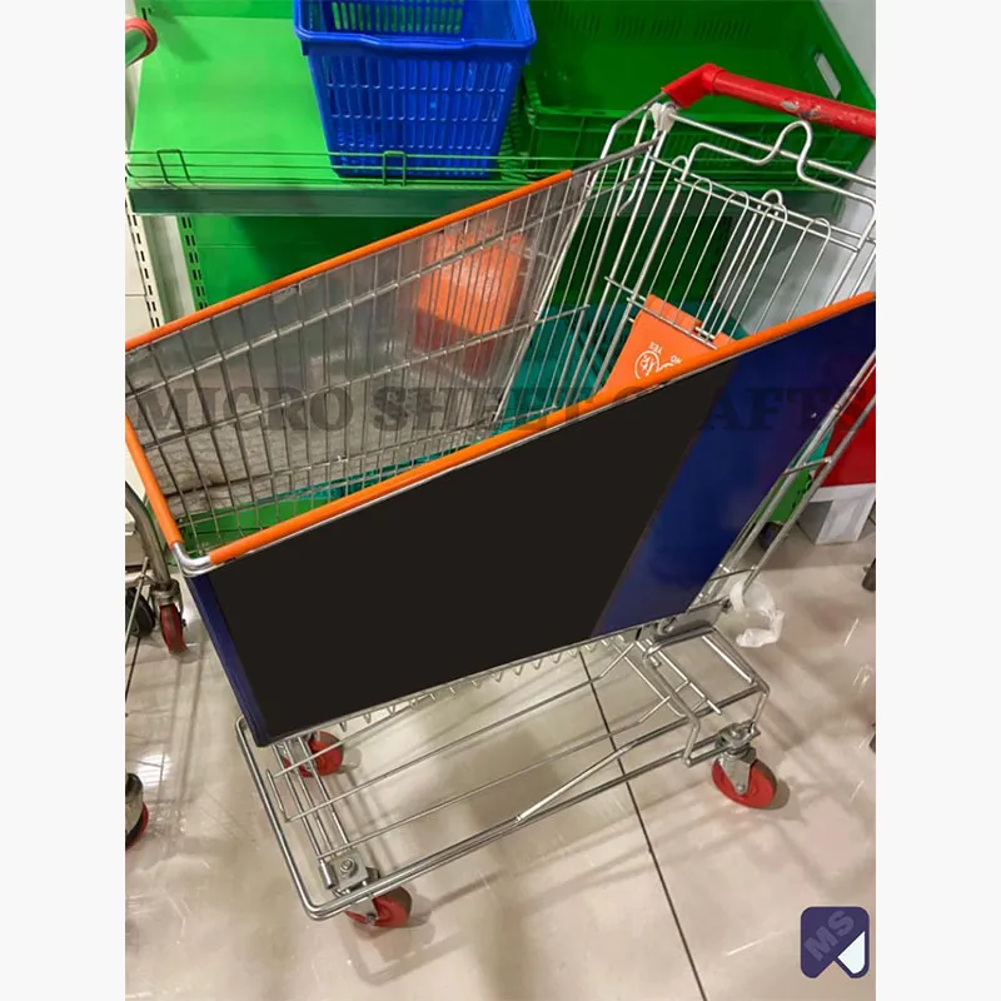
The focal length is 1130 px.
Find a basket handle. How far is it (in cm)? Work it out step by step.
Position in the image: (771, 98)
Opposite edges: (663, 88), (873, 123)
Size in the image = √((873 - 663)² + (123 - 88)²) = 213 px
Physical size ≈ 32.2 cm
Depth = focal length · physical size / size in the image = 1130 · 32.2 / 213 = 170.8 cm
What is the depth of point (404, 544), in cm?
140.9
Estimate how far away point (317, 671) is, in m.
1.49
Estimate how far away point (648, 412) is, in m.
1.44
